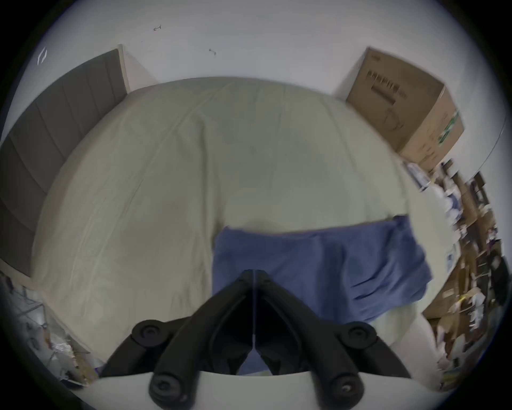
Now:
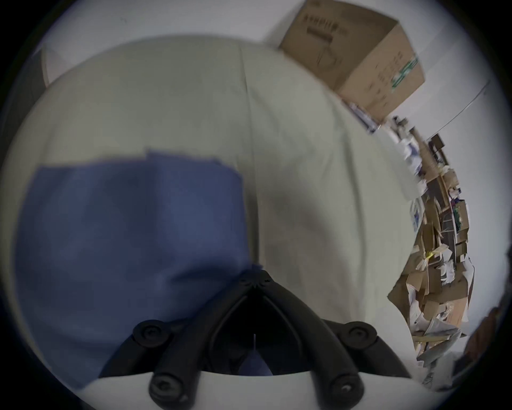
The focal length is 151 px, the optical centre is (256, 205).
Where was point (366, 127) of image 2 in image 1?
[419, 187]
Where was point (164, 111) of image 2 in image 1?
[327, 187]
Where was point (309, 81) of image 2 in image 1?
[381, 148]
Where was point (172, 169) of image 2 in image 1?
[345, 229]
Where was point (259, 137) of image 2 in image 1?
[372, 212]
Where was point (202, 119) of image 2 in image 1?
[348, 199]
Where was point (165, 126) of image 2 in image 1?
[333, 200]
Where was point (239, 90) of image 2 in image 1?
[354, 171]
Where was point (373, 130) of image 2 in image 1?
[424, 189]
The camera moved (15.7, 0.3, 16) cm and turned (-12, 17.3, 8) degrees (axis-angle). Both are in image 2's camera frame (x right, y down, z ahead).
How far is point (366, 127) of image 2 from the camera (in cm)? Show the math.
Same point in image 1: (419, 187)
Lens distortion: too large to triangulate
Depth: about 39.2 cm
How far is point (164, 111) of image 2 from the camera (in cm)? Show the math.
Same point in image 1: (327, 187)
Lens distortion: too large to triangulate
Depth: about 13.9 cm
